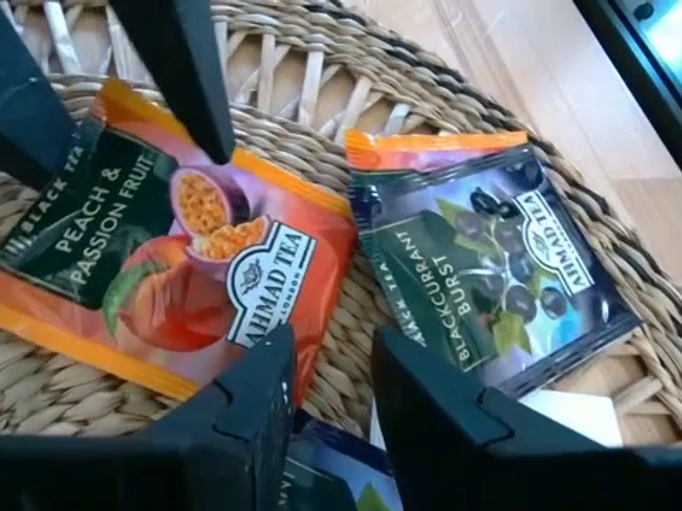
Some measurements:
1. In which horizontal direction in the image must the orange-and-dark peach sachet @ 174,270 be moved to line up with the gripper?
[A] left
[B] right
[B]
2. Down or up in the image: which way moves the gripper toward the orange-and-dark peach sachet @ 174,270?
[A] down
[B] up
[B]
